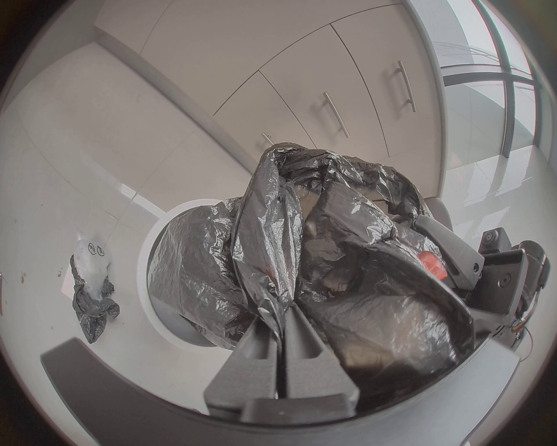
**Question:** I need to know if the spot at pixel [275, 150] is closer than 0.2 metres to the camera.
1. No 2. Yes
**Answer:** 2.

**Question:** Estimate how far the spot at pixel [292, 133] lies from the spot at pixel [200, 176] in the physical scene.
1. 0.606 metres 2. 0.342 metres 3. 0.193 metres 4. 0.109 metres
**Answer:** 2.

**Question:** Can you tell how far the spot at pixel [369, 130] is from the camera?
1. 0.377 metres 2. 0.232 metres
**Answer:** 1.

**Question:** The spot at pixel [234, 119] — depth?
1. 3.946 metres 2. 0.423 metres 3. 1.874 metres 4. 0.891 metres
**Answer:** 2.

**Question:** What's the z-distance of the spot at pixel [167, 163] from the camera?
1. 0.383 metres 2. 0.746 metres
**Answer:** 1.

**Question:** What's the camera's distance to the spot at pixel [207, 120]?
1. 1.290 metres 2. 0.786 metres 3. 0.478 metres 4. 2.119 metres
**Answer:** 3.

